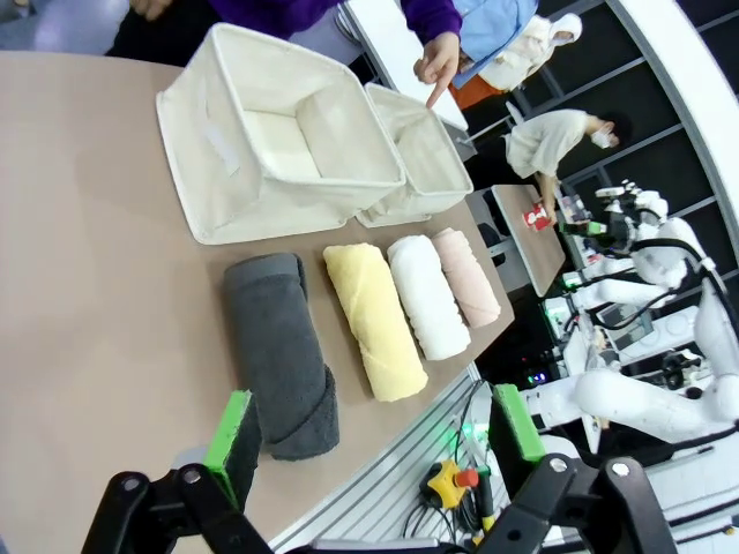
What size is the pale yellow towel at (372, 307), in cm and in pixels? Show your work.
True size ~ 21.0 cm
Edges: (349, 246), (406, 396)
Size in pixels = sqrt((406 - 349)**2 + (396 - 246)**2) = 160 px
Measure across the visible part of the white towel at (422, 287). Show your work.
True size ~ 20.7 cm
Edges: (403, 238), (450, 355)
Size in pixels = sqrt((450 - 403)**2 + (355 - 238)**2) = 126 px
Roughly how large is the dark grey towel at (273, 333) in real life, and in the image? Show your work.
True size ~ 20.0 cm
Edges: (253, 259), (308, 457)
Size in pixels = sqrt((308 - 253)**2 + (457 - 259)**2) = 205 px
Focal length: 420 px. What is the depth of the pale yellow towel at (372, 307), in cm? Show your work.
Depth = focal length * true size / size in pixels = 420 * 21.0 / 160 = 55.1 cm
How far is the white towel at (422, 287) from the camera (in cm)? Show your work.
Depth = focal length * true size / size in pixels = 420 * 20.7 / 126 = 69.0 cm
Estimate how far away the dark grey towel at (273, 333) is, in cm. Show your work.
Depth = focal length * true size / size in pixels = 420 * 20.0 / 205 = 41.0 cm
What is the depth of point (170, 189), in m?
0.427
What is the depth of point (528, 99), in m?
4.010
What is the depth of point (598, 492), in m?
0.088
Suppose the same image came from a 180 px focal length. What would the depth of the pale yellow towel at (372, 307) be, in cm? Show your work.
Depth = focal length * true size / size in pixels = 180 * 21.0 / 160 = 23.6 cm
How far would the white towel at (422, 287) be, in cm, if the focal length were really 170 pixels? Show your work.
Depth = focal length * true size / size in pixels = 170 * 20.7 / 126 = 27.9 cm
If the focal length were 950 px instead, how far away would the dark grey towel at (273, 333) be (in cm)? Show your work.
Depth = focal length * true size / size in pixels = 950 * 20.0 / 205 = 92.7 cm
